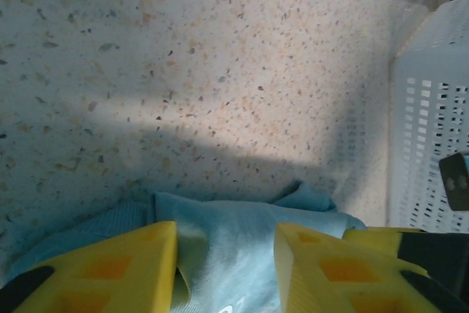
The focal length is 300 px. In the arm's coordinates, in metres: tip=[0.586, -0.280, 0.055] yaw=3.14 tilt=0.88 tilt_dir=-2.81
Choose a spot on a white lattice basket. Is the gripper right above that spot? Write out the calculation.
White lattice basket: at (430, 115)
Where the gripper would land: (217, 233)
Error right in the picture ≈ 0.283 m
Error up in the picture ≈ 0.001 m
Picture right, in the arm's axes = (cos(yaw), sin(yaw)) = (cos(3.14), sin(3.14)) = (-1.000, 0.002)
Picture up, in the arm's axes = (-sin(yaw), cos(yaw)) = (-0.002, -1.000)
Move = error right × picture right + error up × picture up = 0.283 × (-1.000, 0.002) + 0.001 × (-0.002, -1.000) = (-0.283, 0.000) m
New position = tip + move = (0.586, -0.280) + (-0.283, 0.000) = (0.303, -0.280) m
Length of the move = √((-0.283)² + 0.000²) = 0.283 m
Lined up (within 0.02 m)? 0.283 ≥ 0.02, so no
